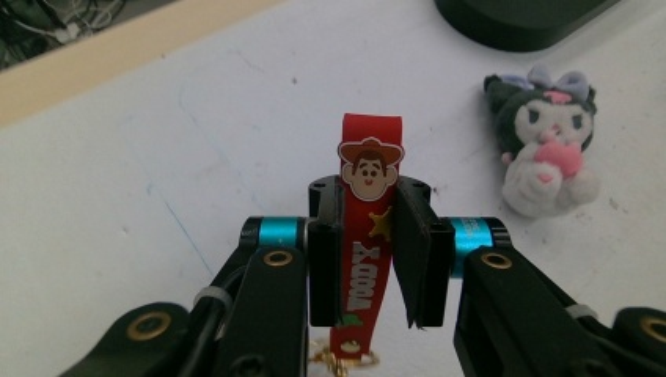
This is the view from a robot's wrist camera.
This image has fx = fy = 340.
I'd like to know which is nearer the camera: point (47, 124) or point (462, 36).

point (47, 124)

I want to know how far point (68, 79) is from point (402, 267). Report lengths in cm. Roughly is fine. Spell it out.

thirty-six centimetres

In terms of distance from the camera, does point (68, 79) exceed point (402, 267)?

yep

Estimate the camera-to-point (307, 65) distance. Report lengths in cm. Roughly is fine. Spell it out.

thirty-one centimetres

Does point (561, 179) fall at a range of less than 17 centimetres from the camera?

nope

